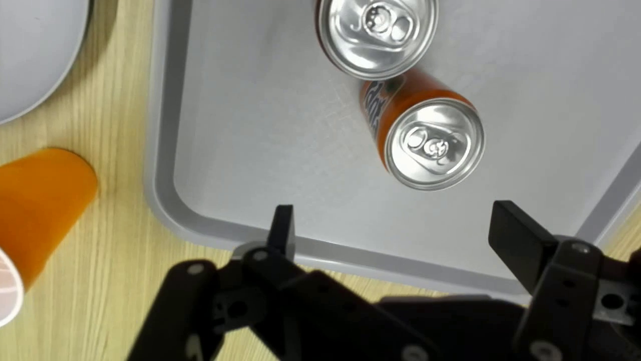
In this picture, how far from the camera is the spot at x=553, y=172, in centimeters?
32.0 cm
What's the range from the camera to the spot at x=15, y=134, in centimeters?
29.3 cm
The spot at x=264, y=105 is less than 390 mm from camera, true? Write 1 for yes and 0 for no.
1
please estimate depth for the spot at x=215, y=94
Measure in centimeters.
28.1 cm
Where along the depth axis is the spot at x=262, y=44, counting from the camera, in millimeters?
266 mm
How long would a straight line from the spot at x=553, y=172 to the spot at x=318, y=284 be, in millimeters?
306 mm
